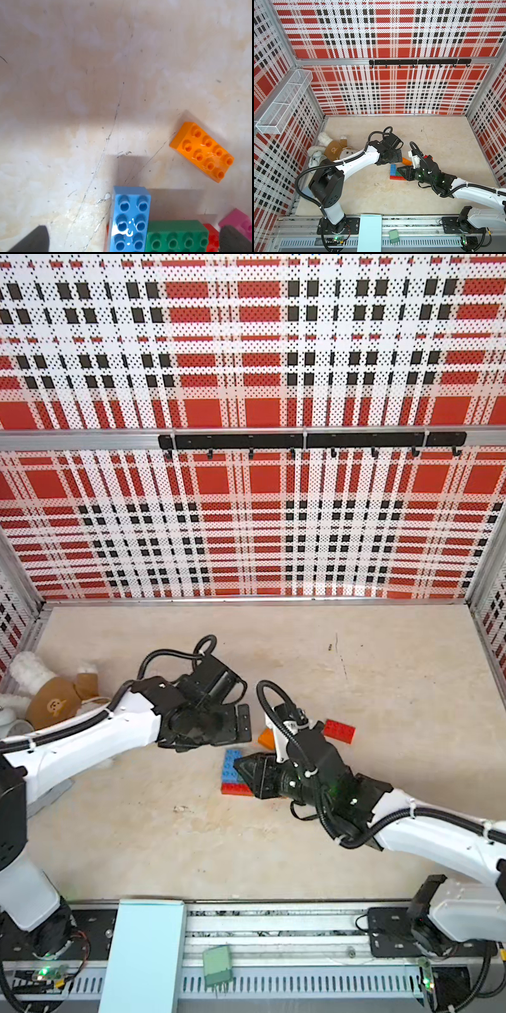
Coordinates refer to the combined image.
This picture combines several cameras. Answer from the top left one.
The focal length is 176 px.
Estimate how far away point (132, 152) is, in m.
0.18
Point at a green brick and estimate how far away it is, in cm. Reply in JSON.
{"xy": [177, 243], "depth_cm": 16.2}
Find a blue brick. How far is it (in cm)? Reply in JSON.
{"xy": [128, 212], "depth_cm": 15.0}
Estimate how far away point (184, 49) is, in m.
0.18
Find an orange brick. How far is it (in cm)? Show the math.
Pixel: (203, 151)
Edge pixels: (178, 131), (227, 169)
Apparent size = √((227 - 178)² + (169 - 131)²) = 62 px
Actual size ≈ 6.6 cm
Distance from the camera = focal length × actual size / apparent size = 176 × 6.6 / 62 = 18.7 cm
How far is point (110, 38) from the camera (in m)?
0.17
